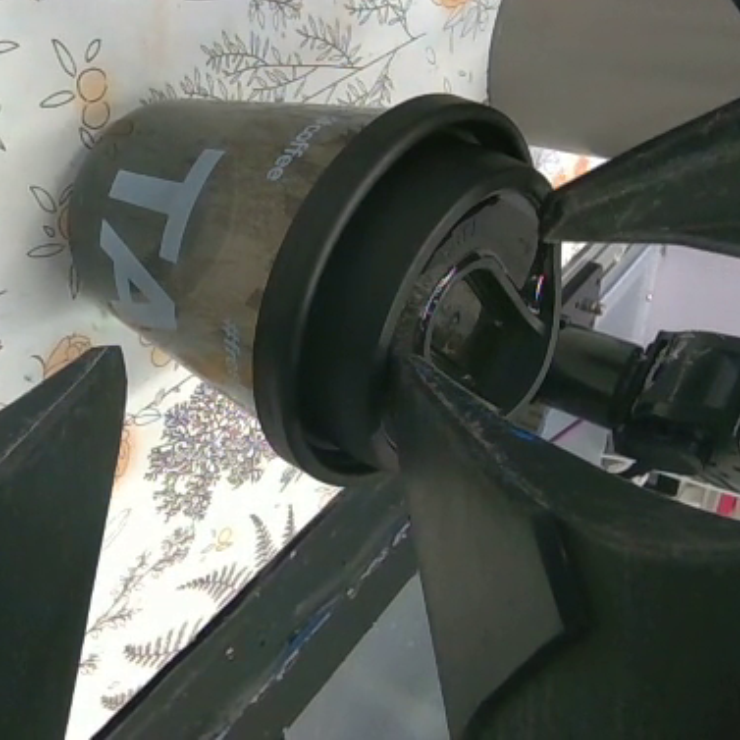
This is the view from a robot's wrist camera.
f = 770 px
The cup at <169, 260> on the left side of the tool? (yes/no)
Yes
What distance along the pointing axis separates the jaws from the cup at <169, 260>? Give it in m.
0.031 m
